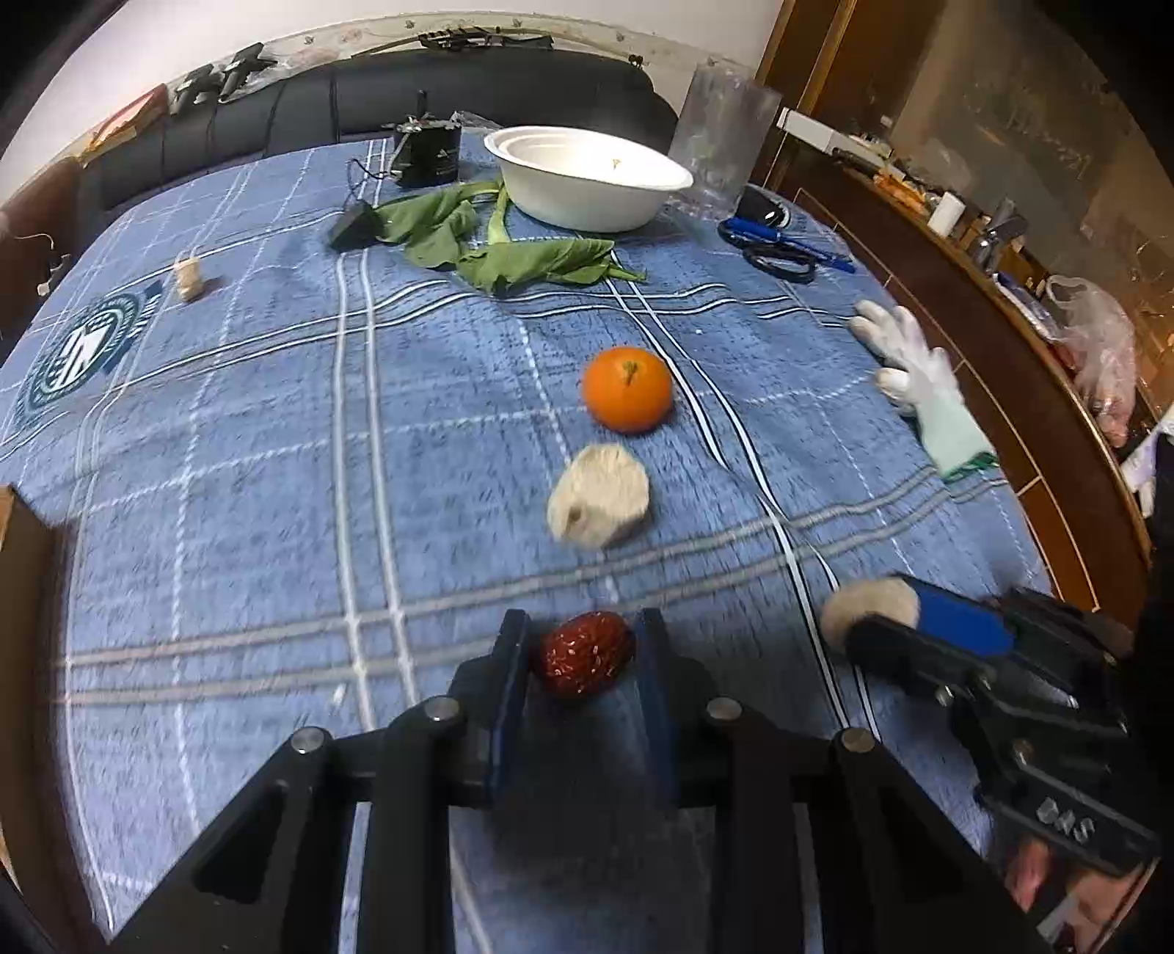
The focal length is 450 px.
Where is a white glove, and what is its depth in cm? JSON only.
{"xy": [919, 382], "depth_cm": 21.8}
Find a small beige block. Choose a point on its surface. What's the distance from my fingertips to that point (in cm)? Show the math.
Where the fingertips would meet: pixel (578, 623), depth ≈ 13.1 cm
Small beige block: pixel (596, 505), depth ≈ 13.4 cm
Forward = object depth - fingertip depth = 13.4 - 13.1 = 0.3 cm
Right of the fingertips ≈ 0.5 cm
Down from the fingertips ≈ -3.5 cm
Total distance = √(forward² + right² + down²) = √(0.3² + 0.5² + (-3.5)²) = 3.5 cm
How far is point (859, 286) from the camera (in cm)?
31.4
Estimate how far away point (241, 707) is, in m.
0.097
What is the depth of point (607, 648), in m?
0.110
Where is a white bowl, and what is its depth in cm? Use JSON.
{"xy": [580, 180], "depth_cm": 21.1}
